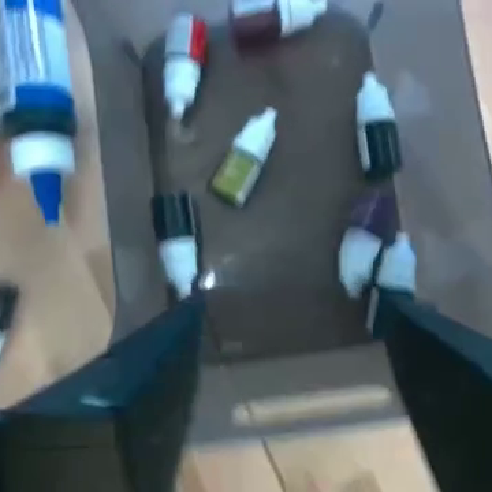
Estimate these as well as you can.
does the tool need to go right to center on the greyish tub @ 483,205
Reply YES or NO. YES
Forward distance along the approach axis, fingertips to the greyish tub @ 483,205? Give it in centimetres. 12.1 cm
